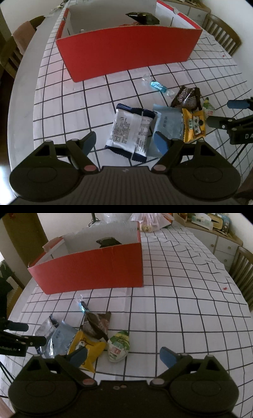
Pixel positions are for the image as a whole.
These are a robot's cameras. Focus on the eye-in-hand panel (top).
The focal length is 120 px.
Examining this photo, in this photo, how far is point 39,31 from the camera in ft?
1.187

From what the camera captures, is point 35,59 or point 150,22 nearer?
point 150,22

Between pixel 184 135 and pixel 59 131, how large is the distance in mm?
210

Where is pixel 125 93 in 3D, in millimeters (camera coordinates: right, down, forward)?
(1, -21, 220)

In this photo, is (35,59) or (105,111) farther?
(35,59)

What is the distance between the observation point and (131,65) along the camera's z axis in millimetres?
236

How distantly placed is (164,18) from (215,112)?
299 mm

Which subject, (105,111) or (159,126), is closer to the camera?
(159,126)

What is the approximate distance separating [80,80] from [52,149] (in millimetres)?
180

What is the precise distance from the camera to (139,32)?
157 mm

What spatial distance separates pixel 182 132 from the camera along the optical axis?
16.7 centimetres

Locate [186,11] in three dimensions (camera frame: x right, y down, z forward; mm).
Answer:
(523, -798, 670)

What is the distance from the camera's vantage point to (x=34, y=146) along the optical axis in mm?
165

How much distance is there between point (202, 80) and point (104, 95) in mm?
240

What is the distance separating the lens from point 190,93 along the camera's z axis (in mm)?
179

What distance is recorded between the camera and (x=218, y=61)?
29.4cm

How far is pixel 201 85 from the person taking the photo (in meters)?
0.240
